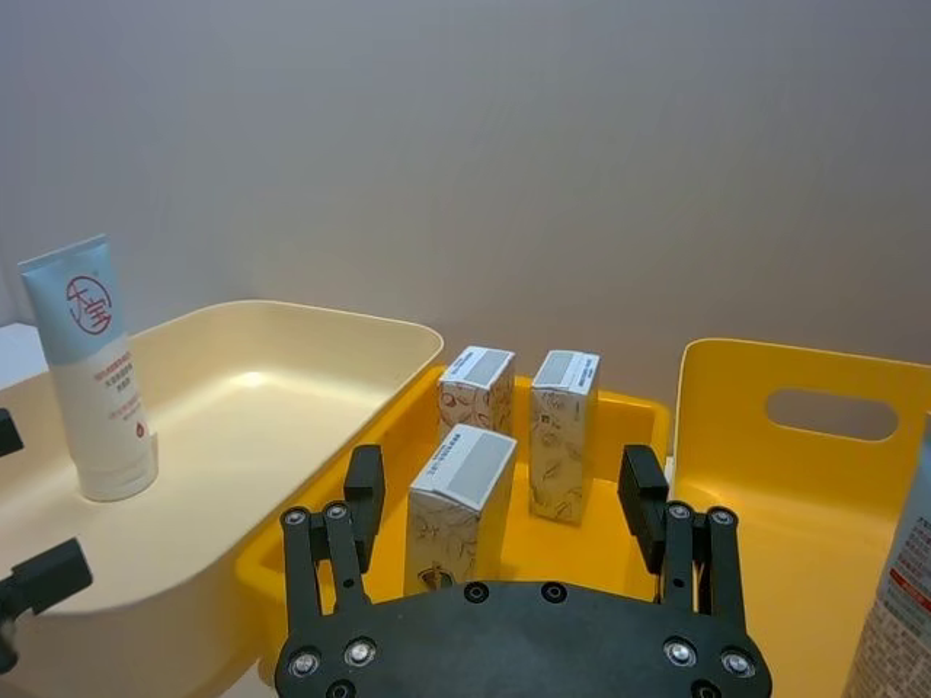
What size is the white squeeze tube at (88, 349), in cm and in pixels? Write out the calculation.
Actual size ≈ 17.3 cm
Opposite edges: (62, 251), (129, 496)
Size in pixels = √((129 - 62)² + (496 - 251)²) = 254 px
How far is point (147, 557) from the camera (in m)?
0.357
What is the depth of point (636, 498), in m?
0.157
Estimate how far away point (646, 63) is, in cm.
37.9
